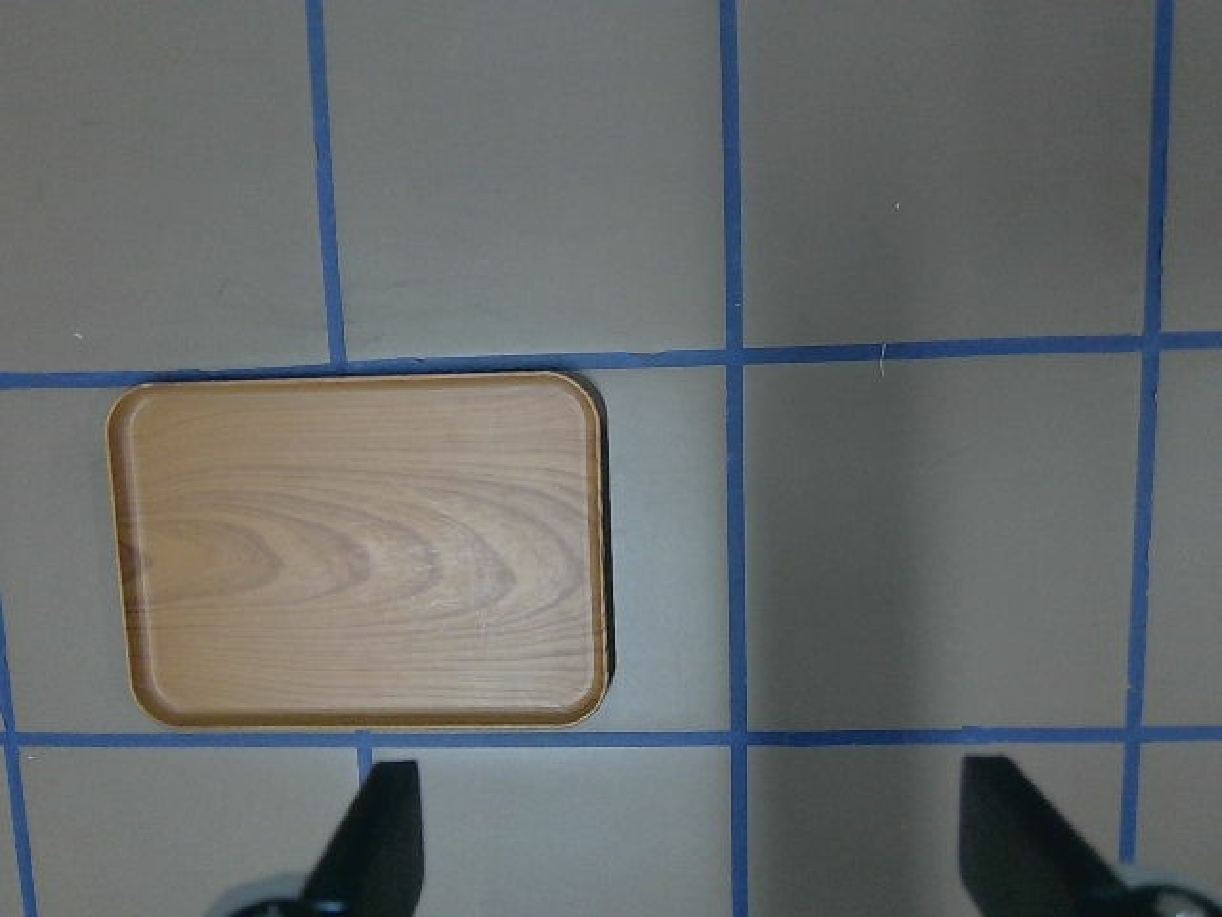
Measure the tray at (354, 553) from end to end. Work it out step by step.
True span ≈ 31.1 cm
Edges: (119, 561), (603, 547)
Span in pixels = √((603 − 119)² + (561 − 547)²) = 484 px
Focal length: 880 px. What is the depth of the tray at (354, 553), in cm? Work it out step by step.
Depth = focal length × true span / span in pixels = 880 × 31.1 / 484 = 56.5 cm
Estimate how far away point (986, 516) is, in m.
0.53
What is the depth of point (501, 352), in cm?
53.7
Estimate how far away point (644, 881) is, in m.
0.57
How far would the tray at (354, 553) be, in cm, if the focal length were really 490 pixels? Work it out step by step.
Depth = focal length × true span / span in pixels = 490 × 31.1 / 484 = 31.5 cm
